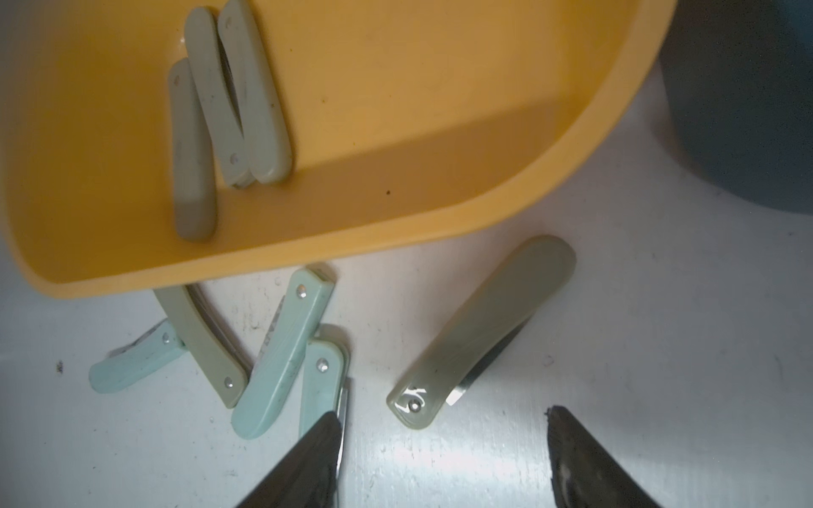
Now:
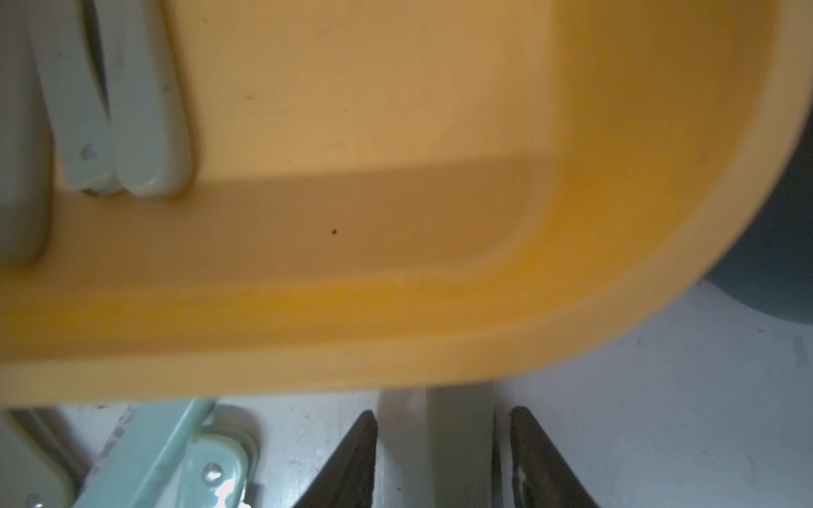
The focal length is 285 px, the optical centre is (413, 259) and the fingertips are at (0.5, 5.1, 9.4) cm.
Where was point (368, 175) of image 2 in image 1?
[411, 141]
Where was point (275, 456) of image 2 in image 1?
[360, 358]
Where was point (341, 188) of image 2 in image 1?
[391, 155]
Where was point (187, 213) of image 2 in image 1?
[292, 192]
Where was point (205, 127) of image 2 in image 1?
[295, 124]
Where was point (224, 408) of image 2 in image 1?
[325, 326]
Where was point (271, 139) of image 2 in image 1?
[339, 125]
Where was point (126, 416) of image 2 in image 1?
[270, 327]
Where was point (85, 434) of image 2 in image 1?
[248, 345]
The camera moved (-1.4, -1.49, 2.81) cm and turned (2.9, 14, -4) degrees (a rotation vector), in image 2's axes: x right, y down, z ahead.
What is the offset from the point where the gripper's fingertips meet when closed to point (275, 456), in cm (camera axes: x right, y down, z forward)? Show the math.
In image 1: (360, 358)
Lens distortion: small
Without the rotation = (360, 358) rotated by (-2.9, -14, 4) degrees = (273, 377)
Shift in y = 377 - 456 = -79 px
Pixels from centre = 377 - 259 = 118 px
Depth = (focal length · move down - pixels from centre · move ahead) / shift = (285 · (-1.49) - 118 · 2.81) / (-79) = (-424.65 - 331.58) / (-79) = -756.23 / (-79) = 9.6 cm
Right of the camera ≈ -4.7 cm
Down from the camera ≈ 6.2 cm
Offset = (right, down, depth) - fingertips = (-4.7, 6.2, 9.6) - (0.5, 5.1, 9.4) = (-5.2, 1.1, 0.2) cm
Would closing now pinch that exact spot? no
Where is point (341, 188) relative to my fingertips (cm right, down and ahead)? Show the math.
In image 1: (391, 155)
Lens distortion: small, but non-square pixels can throw off triangulation
Estimated depth ≈ 10.2 cm
Right of the camera = (x - centre x) · depth / focal length = (341 - 413) · 10.2 / 285 = -2.6 cm
Down from the camera = (y - centre y) · depth / focal length = (188 - 259) · 10.2 / 285 = -2.5 cm
Offset = (right, down, depth) - fingertips = (-2.6, -2.5, 10.2) - (0.5, 5.1, 9.4) = (-3.1, -7.6, 0.8) cm
Would closing now pinch that exact spot? no
